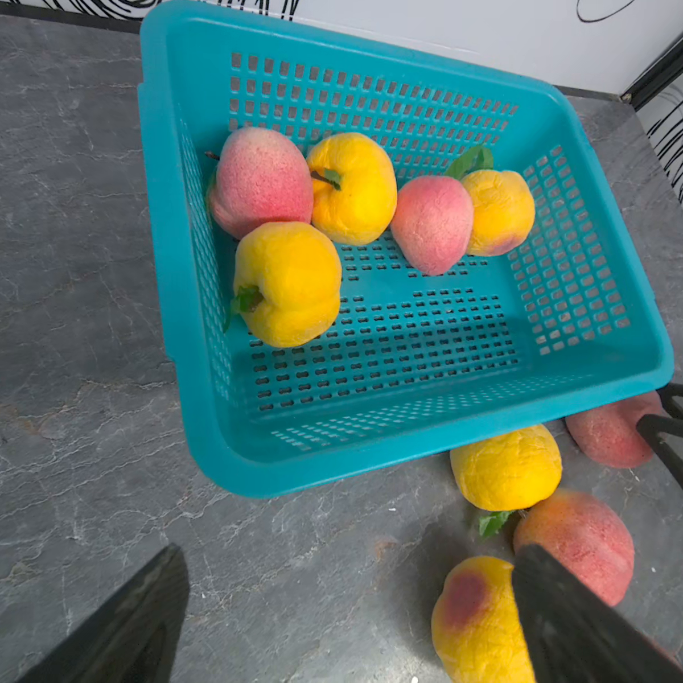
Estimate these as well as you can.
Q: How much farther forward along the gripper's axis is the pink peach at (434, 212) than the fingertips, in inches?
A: 9.7 inches
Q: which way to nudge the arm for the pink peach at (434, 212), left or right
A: right
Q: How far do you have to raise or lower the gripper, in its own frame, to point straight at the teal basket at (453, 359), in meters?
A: down: 0.079 meters
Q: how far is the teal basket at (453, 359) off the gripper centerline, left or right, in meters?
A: right: 0.094 meters
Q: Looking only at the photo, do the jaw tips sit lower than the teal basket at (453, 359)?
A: yes
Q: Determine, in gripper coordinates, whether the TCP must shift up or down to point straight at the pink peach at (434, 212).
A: up
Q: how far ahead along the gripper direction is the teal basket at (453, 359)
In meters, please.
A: 0.242 meters
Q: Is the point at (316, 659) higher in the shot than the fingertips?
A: no
